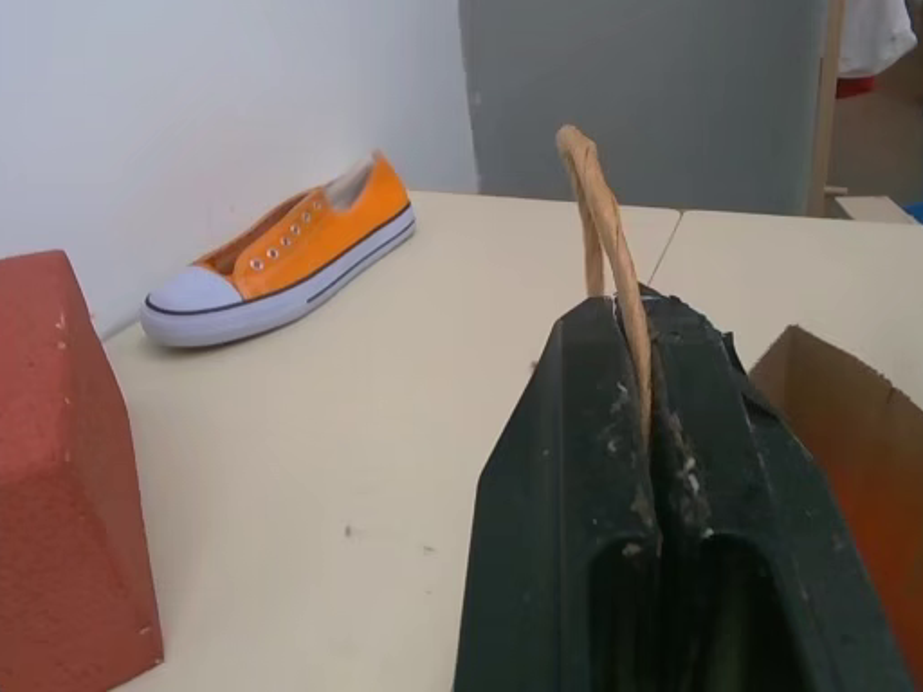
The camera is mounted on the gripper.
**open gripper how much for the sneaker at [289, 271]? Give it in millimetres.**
approx. 78 millimetres

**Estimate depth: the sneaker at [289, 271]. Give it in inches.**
approx. 20.7 inches

